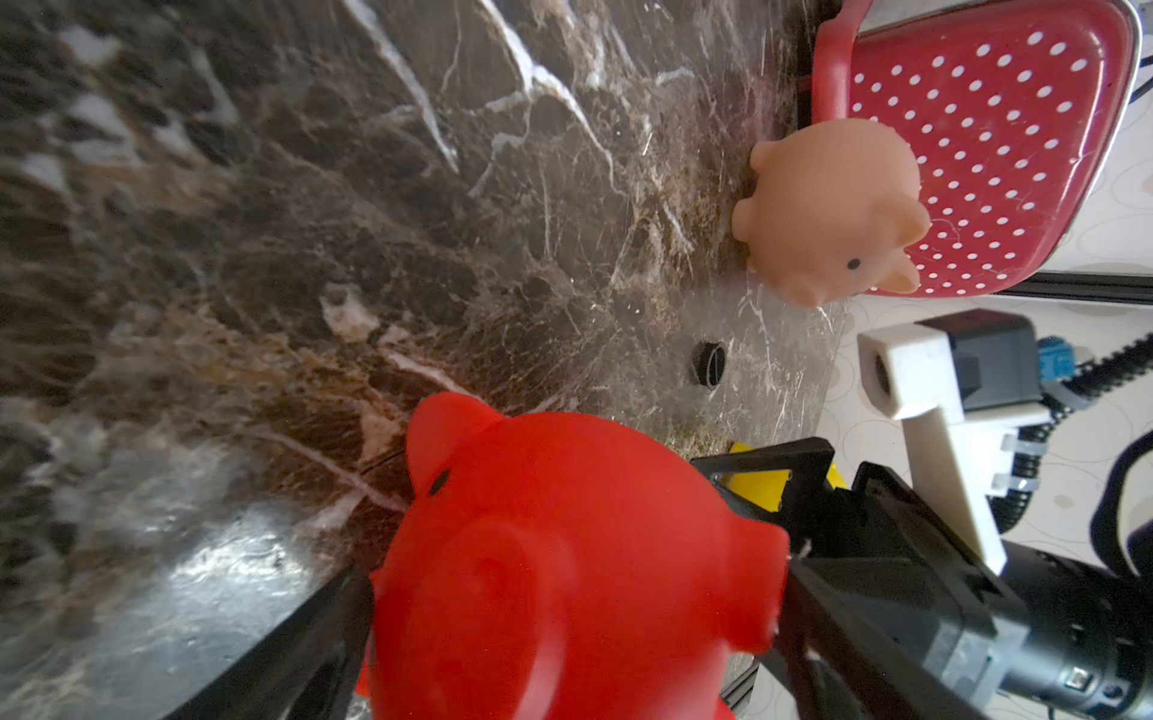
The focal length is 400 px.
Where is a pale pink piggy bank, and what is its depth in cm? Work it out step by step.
Pixel: (830, 216)
Opposite edges: (816, 124), (841, 298)
Size in the image = √((841 − 816)² + (298 − 124)²) = 176 px
Real size ≈ 11.1 cm
Distance = focal length × real size / size in the image = 400 × 11.1 / 176 = 25.2 cm
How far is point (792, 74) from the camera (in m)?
0.342
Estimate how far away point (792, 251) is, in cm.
27.1
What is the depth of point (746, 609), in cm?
8.1
